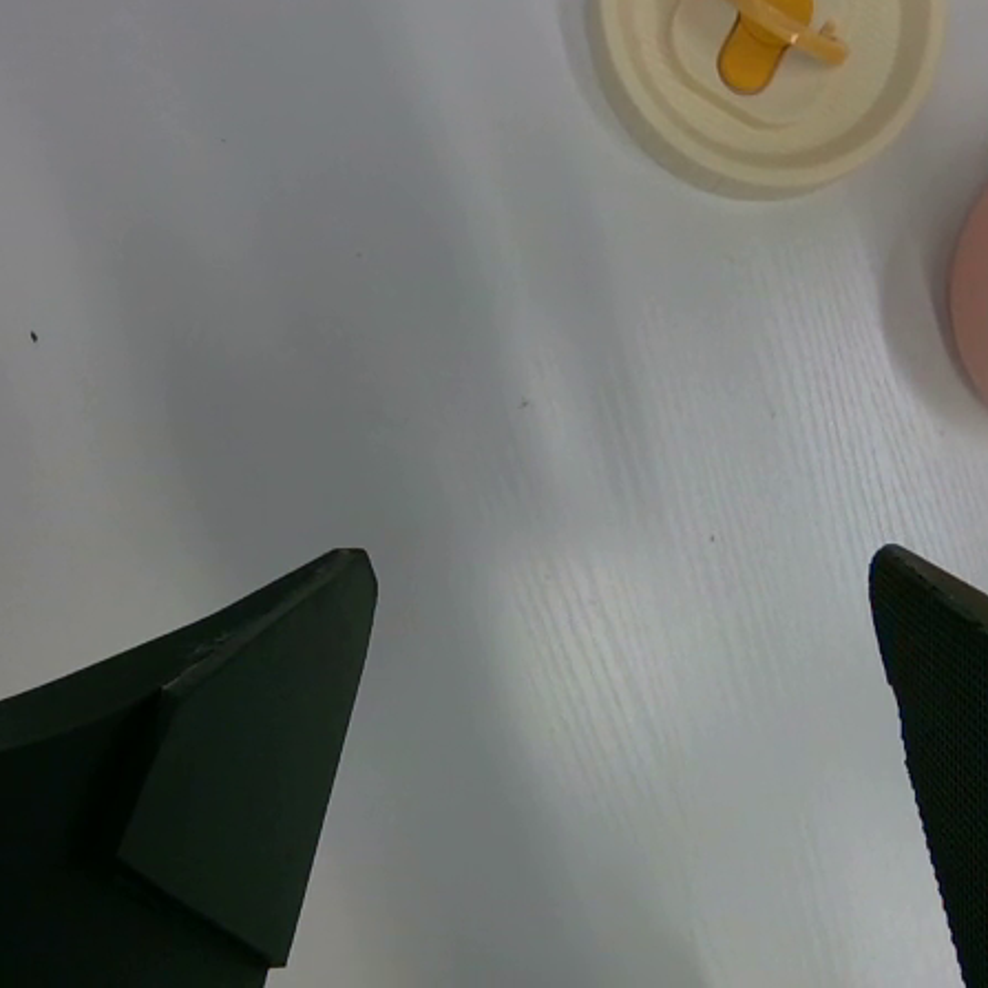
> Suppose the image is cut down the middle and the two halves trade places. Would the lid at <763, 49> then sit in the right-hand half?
no
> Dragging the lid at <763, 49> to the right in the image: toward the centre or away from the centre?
away from the centre
